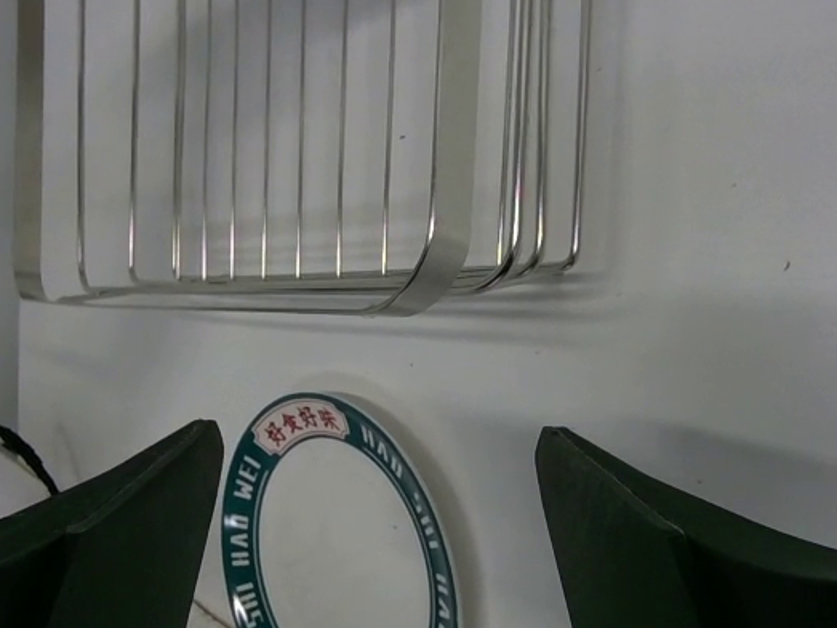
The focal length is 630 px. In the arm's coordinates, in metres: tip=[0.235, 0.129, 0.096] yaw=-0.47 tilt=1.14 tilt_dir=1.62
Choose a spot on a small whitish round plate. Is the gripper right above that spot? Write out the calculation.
Small whitish round plate: at (340, 582)
Going straight down, the gripper lands at: (597, 421)
Gap right in the image ~ -0.139 m
Gap up in the image ~ -0.086 m
Image right, in the arm's axes = (cos(yaw), sin(yaw)) = (cos(-0.47), sin(-0.47)) = (0.892, -0.453)
Image up, in the arm's axes = (-sin(yaw), cos(yaw)) = (0.453, 0.892)
Move = gap right * image right + gap up * image up = -0.139 * (0.892, -0.453) + (-0.086) * (0.453, 0.892) = (-0.163, -0.014) m
Goal = tip + move = (0.235, 0.129) + (-0.163, -0.014) = (0.072, 0.115) m
Distance to move = sqrt((-0.163)**2 + (-0.014)**2) = 0.164 m
Lined up (within 0.02 m)? 0.164 >= 0.02, so no
